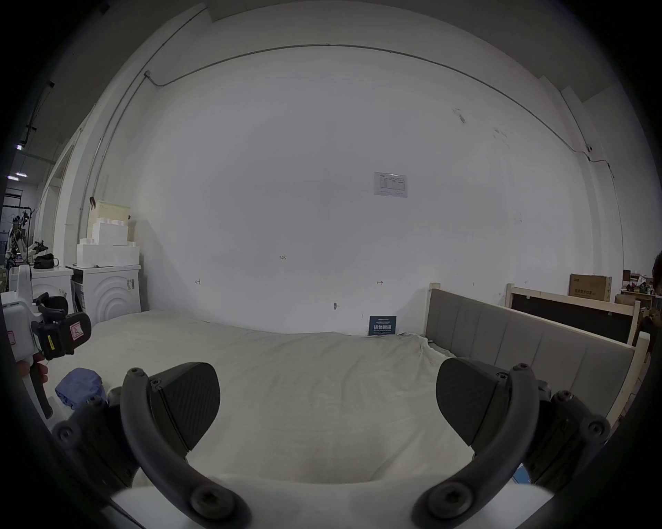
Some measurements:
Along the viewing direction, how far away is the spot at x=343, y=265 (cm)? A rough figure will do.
~118 cm.
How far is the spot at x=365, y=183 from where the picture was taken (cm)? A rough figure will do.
~117 cm.
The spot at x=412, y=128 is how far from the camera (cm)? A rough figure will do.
~116 cm.
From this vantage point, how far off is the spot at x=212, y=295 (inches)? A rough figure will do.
~47 in.
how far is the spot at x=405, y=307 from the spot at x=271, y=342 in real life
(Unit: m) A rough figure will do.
~0.84 m.
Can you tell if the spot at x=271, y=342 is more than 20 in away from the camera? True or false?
True.
